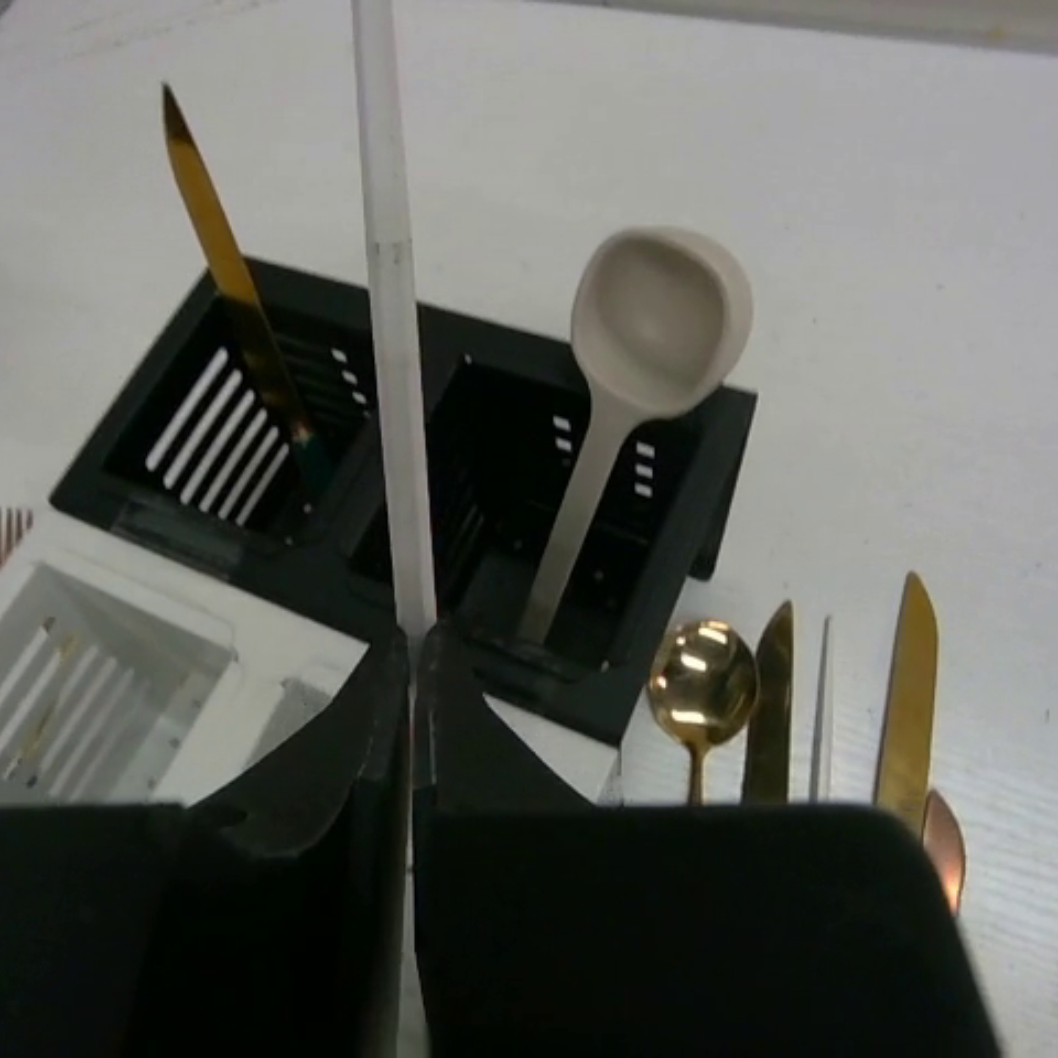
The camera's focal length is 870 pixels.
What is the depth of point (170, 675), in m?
0.29
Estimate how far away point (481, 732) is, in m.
0.10
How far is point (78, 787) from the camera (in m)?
0.31
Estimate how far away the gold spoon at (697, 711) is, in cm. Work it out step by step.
Real span ≈ 3.9 cm
Edge pixels: (659, 724), (758, 692)
Apparent span = sqrt((758 - 659)^2 + (724 - 692)^2) = 104 px
Distance = focal length * real span / apparent span = 870 * 3.9 / 104 = 32.6 cm
